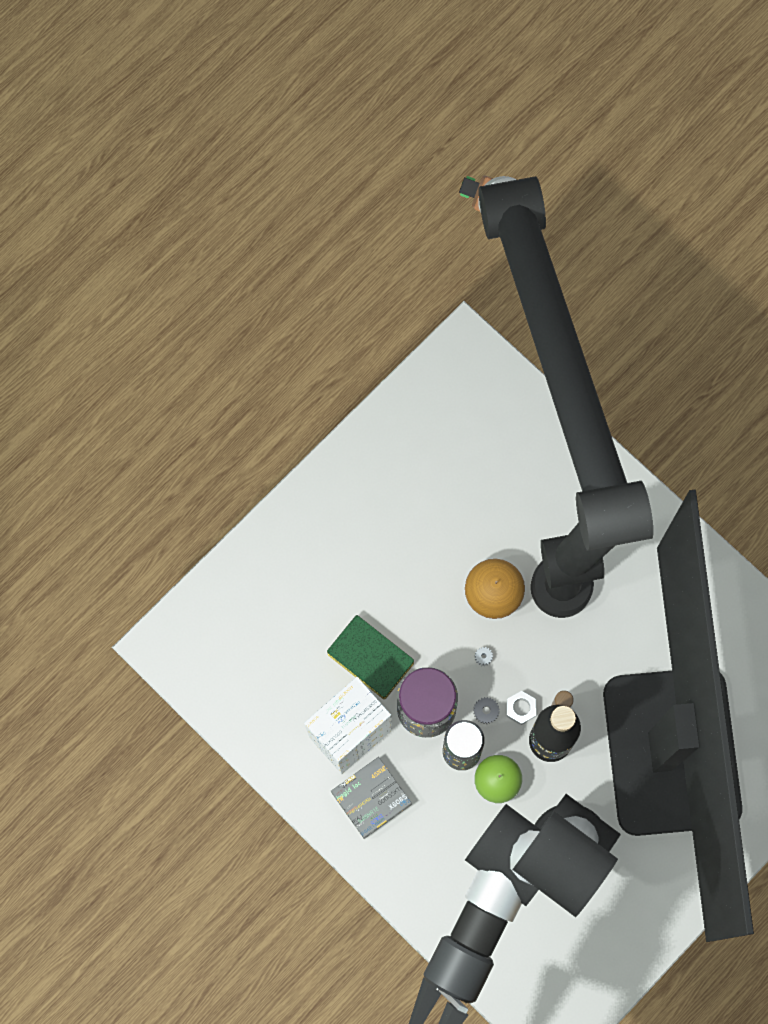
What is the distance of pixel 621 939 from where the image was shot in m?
2.72

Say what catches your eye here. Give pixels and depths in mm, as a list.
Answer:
- nut (525, 698): 2776 mm

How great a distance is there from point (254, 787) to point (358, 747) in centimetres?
19.4

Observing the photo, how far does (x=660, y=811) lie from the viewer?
2.75 meters

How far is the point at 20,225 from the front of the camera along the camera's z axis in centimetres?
362.1

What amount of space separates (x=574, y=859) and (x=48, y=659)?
4.705 feet

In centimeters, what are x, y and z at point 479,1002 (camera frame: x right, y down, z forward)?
(12.7, 65.4, 270.2)

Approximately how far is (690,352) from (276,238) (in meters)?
0.76

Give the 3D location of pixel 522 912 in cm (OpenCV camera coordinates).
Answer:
(18.6, 53.9, 272.9)

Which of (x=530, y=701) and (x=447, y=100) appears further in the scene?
(x=447, y=100)

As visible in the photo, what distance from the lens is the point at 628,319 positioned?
11.707 feet

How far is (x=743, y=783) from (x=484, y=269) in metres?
1.19

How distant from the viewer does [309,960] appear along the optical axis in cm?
331.8

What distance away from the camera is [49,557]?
3.48 metres

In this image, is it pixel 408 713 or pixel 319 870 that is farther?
pixel 319 870

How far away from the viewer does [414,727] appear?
8.867 feet

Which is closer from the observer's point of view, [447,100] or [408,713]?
[408,713]

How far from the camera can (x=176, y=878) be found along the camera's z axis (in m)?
3.35
